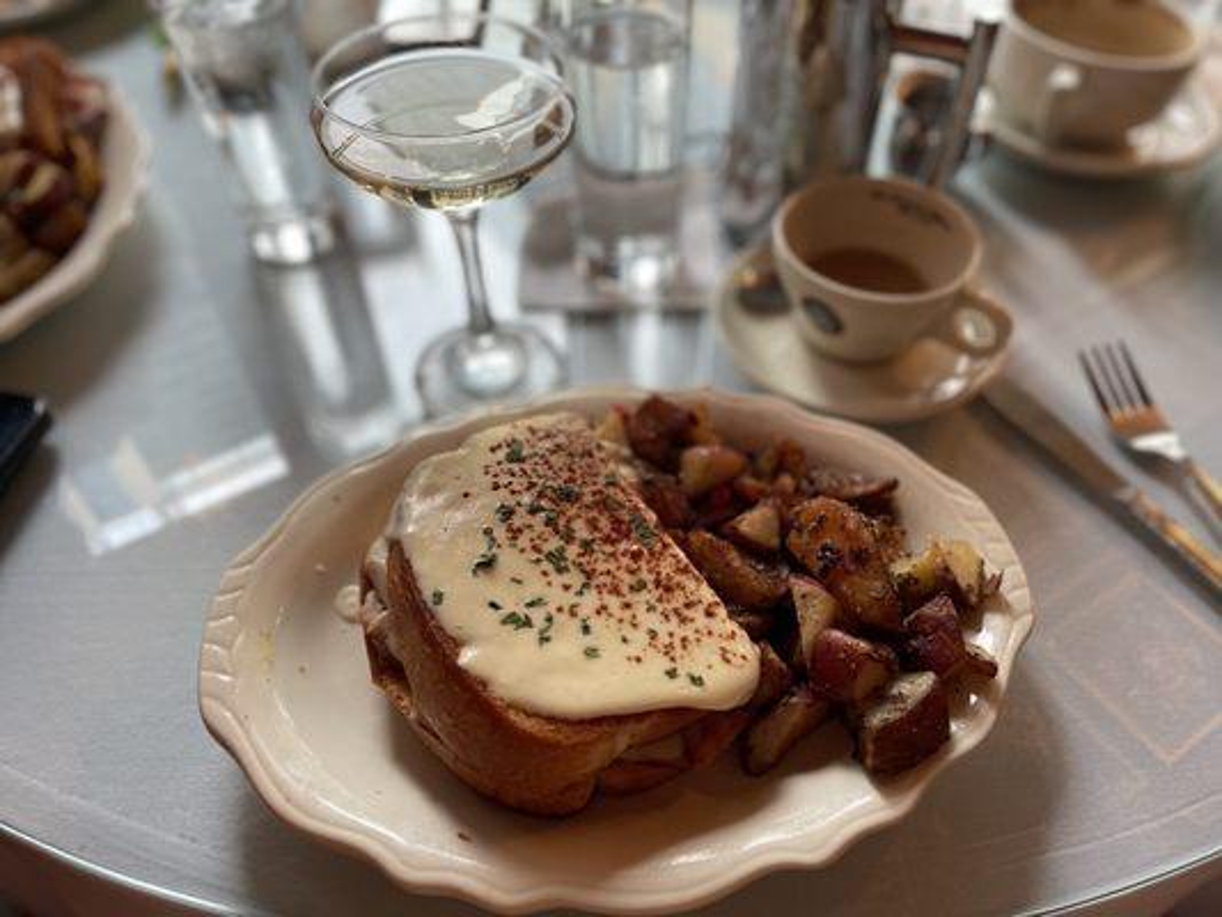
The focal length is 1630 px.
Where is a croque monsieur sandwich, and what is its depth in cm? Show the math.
Position in the image: (546, 620)
Opposite edges: (427, 459), (661, 776)
Size in pixels = √((661 − 427)² + (776 − 459)²) = 394 px
True size ≈ 13.3 cm
Distance = focal length × true size ÷ size in pixels = 1630 × 13.3 ÷ 394 = 55.0 cm
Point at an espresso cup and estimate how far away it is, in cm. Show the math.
Position in the image: (883, 271)
Opposite edges: (773, 223), (1009, 324)
Size in pixels = √((1009 − 773)² + (324 − 223)²) = 257 px
True size ≈ 11.3 cm
Distance = focal length × true size ÷ size in pixels = 1630 × 11.3 ÷ 257 = 71.7 cm
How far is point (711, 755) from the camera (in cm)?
55.4
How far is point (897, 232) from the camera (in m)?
0.733
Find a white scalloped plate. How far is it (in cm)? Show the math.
Position in the image: (482, 842)
Opposite edges: (207, 711), (998, 698)
Size in pixels = √((998 − 207)² + (711 − 698)²) = 791 px
True size ≈ 26.8 cm
Distance = focal length × true size ÷ size in pixels = 1630 × 26.8 ÷ 791 = 55.2 cm
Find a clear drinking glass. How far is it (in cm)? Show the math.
Position in the image: (450, 163)
Opposite edges: (423, 17), (496, 397)
Size in pixels = √((496 − 423)² + (397 − 17)²) = 387 px
True size ≈ 15.7 cm
Distance = focal length × true size ÷ size in pixels = 1630 × 15.7 ÷ 387 = 66.1 cm
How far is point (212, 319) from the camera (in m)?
0.784
